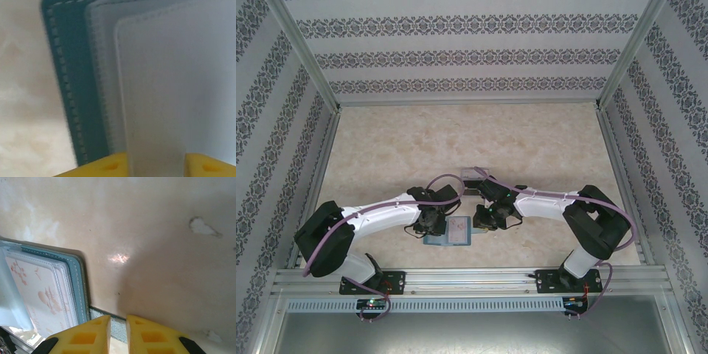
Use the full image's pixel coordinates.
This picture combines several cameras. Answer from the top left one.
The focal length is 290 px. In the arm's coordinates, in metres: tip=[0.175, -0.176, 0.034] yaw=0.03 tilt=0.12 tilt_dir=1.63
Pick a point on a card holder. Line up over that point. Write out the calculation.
Card holder: at (69, 67)
Where the gripper would land: (160, 150)
Offset right in the picture ≈ -0.033 m
Offset up in the picture ≈ 0.028 m
Picture right, in the arm's axes = (cos(yaw), sin(yaw)) = (cos(0.03), sin(0.03)) = (1.000, 0.030)
Picture up, in the arm's axes = (-sin(yaw), cos(yaw)) = (-0.030, 1.000)
Move = offset right · picture right + offset up · picture up = -0.033 · (1.000, 0.030) + 0.028 · (-0.030, 1.000) = (-0.034, 0.027) m
Goal = tip + move = (0.175, -0.176) + (-0.034, 0.027) = (0.141, -0.149) m
Length of the move = √((-0.034)² + 0.027²) = 0.043 m
Lined up before moving (within 0.02 m)? 0.043 ≥ 0.02, so no
